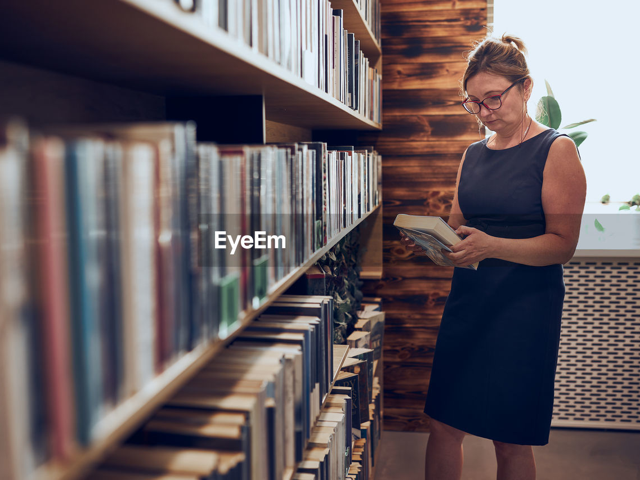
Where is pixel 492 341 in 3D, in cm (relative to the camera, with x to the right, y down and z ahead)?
(56, 33, 170)

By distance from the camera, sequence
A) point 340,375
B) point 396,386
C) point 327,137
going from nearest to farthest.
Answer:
1. point 340,375
2. point 327,137
3. point 396,386

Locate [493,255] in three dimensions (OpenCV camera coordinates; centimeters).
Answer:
(53, 5, 160)

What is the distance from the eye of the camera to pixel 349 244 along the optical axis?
2585 millimetres

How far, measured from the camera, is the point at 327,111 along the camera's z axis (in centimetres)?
160

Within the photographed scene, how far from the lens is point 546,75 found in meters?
3.08

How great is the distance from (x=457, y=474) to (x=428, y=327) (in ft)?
4.00

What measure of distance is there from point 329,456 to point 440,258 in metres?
0.76

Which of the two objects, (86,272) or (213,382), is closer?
(86,272)

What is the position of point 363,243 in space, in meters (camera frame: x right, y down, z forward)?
(0.24, 0.02, 2.95)

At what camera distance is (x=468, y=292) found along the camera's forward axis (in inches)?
69.9

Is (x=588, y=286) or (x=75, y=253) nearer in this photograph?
(x=75, y=253)

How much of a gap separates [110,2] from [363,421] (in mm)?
1974

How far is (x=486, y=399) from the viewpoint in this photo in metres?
1.71

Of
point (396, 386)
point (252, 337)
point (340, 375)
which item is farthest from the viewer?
point (396, 386)

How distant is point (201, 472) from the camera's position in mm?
581

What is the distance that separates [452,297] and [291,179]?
3.57 feet

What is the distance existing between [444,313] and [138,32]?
1542 millimetres

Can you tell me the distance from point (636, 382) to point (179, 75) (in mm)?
3044

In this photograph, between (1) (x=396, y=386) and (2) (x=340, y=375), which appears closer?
(2) (x=340, y=375)

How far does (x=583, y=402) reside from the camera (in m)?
2.93

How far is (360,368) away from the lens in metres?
2.01

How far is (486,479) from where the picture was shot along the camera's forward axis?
7.82ft
